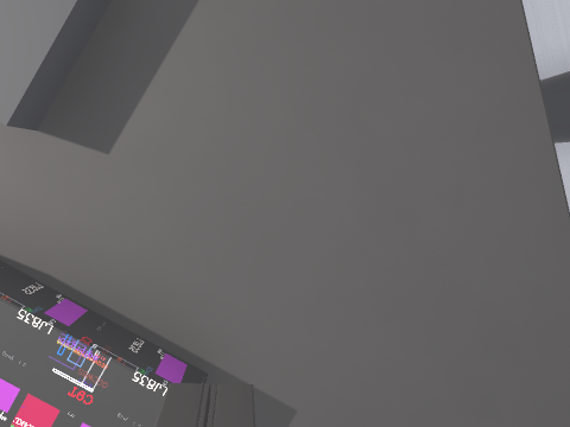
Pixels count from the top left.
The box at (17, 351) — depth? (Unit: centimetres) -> About 21.5 centimetres.
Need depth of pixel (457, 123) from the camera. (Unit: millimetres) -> It's roughly 253 millimetres from the lens.
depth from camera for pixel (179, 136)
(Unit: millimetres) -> About 246 millimetres.
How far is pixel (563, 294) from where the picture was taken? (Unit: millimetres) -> Pixel (563, 294) sits about 263 millimetres away.
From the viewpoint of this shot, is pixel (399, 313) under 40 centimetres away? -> yes
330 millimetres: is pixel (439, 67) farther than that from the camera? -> no
